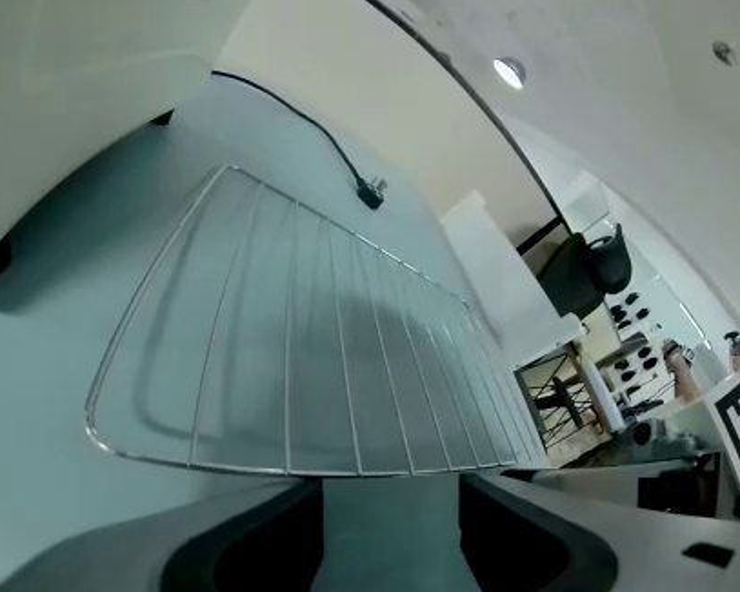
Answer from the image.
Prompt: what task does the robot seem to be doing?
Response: Probably picking up or placing a wire rack

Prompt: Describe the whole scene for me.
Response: A wrist-mounted gripper camera looks over a pale blue-green surface with a silvery wire rack lying in front of the jaws. A black cable with a plug rests behind it, next to a pale wall and a white appliance-like object on the left. The tilted background shows a bright room with ceiling lights, a dark chair and assorted equipment.

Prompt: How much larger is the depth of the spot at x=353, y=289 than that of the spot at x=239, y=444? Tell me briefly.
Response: Close to 4.7 inches.

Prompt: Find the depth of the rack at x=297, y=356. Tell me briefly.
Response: I'd estimate 5.4 inches.

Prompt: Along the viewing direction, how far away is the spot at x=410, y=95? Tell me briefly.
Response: The spot at x=410, y=95 sits about 21.0 inches away.

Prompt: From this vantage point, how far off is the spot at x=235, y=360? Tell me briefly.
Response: Estimated at 4.5 inches.

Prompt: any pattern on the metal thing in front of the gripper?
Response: It has a row of thin, roughly parallel wires inside a rounded frame.

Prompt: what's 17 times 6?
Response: 17 times 6 is 102.

